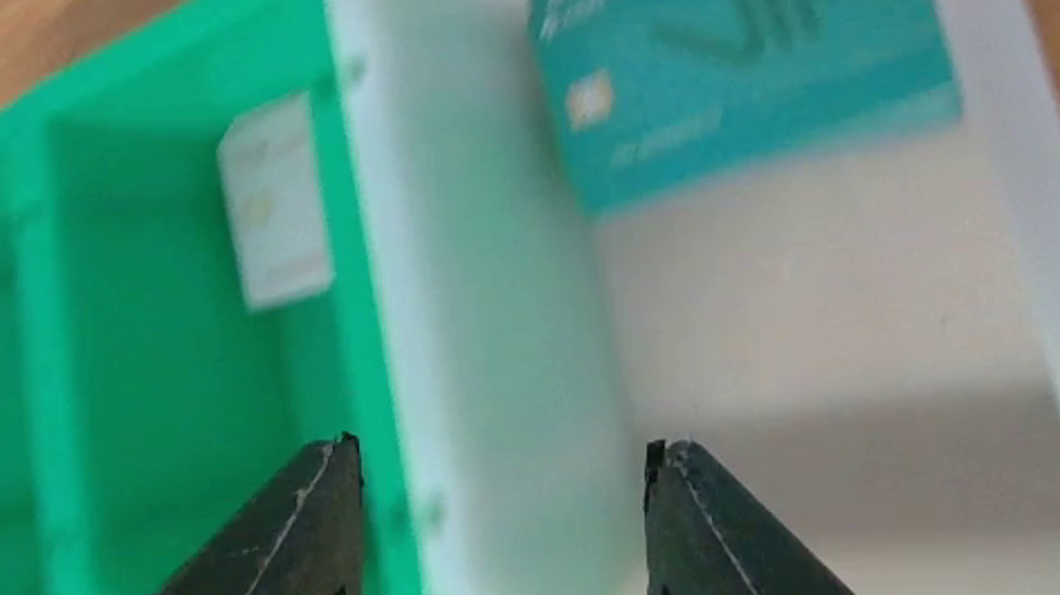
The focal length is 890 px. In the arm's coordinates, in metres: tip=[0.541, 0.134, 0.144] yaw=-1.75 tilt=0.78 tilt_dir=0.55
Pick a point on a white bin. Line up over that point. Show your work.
White bin: at (885, 324)
Spot straight below the gripper: (813, 367)
Gap right in the image ≈ 0.016 m
Gap up in the image ≈ 0.011 m
Image right, in the arm's axes = (cos(yaw), sin(yaw)) = (cos(-1.75), sin(-1.75)) = (-0.178, -0.984)
Image up, in the arm's axes = (-sin(yaw), cos(yaw)) = (0.984, -0.178)
Move = gap right × image right + gap up × image up = 0.016 × (-0.178, -0.984) + 0.011 × (0.984, -0.178) = (0.008, -0.018) m
Goal = tip + move = (0.541, 0.134) + (0.008, -0.018) = (0.549, 0.116) m
Distance to move = √(0.008² + (-0.018)²) = 0.01970 m
Lined up already (within 0.02 m)? 0.01970 < 0.02, so yes
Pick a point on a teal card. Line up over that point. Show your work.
Teal card: at (769, 28)
Spot straight below the gripper: (813, 367)
Gap right in the image ≈ 0.001 m
Gap up in the image ≈ 0.073 m
Image right, in the arm's axes = (cos(yaw), sin(yaw)) = (cos(-1.75), sin(-1.75)) = (-0.178, -0.984)
Image up, in the arm's axes = (-sin(yaw), cos(yaw)) = (0.984, -0.178)
Move = gap right × image right + gap up × image up = 0.001 × (-0.178, -0.984) + 0.073 × (0.984, -0.178) = (0.072, -0.014) m
Goal = tip + move = (0.541, 0.134) + (0.072, -0.014) = (0.613, 0.120) m
Distance to move = √(0.072² + (-0.014)²) = 0.073 m
Lined up already (within 0.02 m)? 0.073 ≥ 0.02, so no
